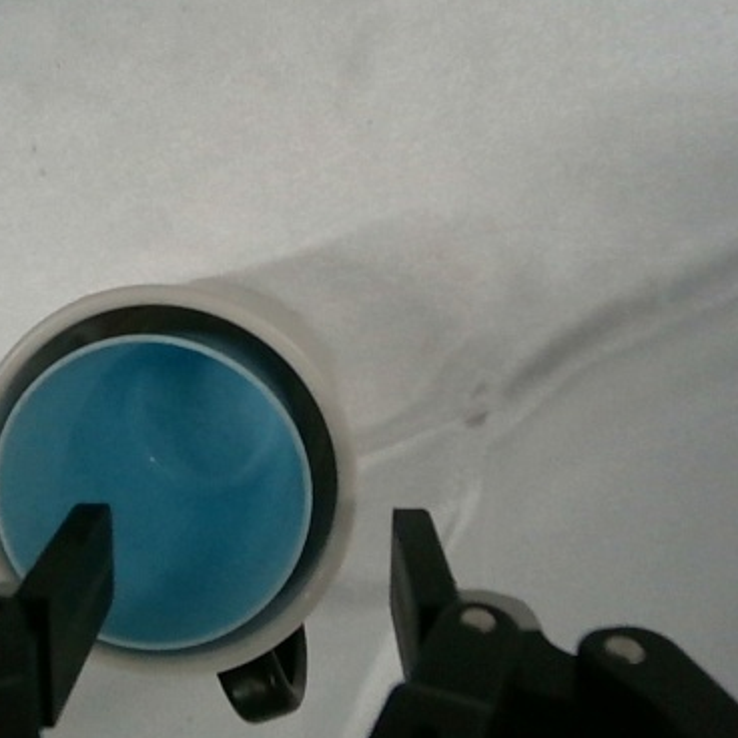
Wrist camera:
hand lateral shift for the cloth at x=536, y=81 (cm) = right 8.9
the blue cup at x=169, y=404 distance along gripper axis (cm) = 10.0
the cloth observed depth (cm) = 25.8
